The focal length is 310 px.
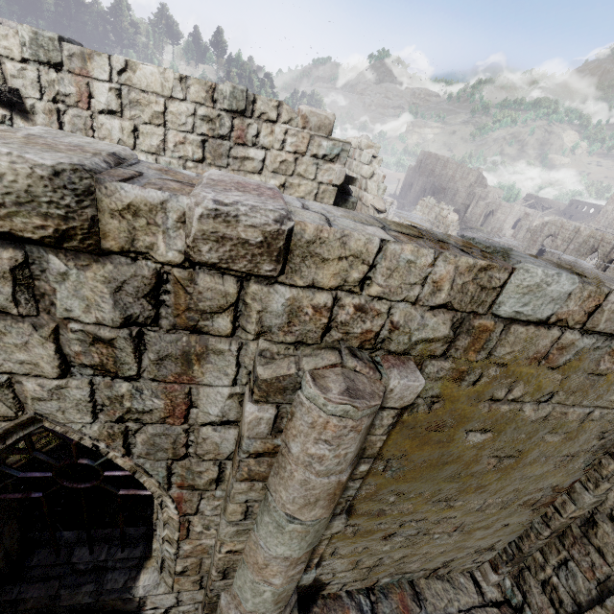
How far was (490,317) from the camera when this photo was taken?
2.55m

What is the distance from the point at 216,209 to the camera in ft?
5.53

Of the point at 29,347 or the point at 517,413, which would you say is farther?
the point at 517,413

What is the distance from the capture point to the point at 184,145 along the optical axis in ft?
16.4

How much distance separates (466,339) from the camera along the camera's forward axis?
2.63 m

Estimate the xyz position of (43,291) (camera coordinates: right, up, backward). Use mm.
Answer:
(-1531, 92, -1785)

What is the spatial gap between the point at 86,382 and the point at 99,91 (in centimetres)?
451

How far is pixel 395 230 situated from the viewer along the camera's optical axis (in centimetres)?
236

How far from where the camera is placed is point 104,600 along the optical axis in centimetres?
384

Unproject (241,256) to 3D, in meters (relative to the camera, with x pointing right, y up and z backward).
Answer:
(-0.39, 0.30, -1.84)

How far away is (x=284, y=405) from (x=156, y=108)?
491 centimetres

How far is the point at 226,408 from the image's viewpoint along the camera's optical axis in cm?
253

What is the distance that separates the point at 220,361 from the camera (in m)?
2.27

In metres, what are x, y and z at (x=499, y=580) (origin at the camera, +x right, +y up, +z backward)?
(3.68, -5.25, -5.88)

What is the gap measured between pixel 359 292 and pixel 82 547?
4949 mm

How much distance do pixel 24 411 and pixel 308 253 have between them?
2.31m

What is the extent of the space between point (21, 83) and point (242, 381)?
17.4ft

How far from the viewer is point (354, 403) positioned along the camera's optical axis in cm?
204

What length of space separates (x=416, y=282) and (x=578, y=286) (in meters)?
1.47

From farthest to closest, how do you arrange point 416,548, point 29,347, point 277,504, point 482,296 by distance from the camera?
1. point 416,548
2. point 277,504
3. point 482,296
4. point 29,347

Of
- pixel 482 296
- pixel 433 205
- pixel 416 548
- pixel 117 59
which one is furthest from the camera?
pixel 433 205

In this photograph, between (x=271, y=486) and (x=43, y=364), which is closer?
(x=43, y=364)

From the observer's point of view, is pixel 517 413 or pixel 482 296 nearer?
pixel 482 296
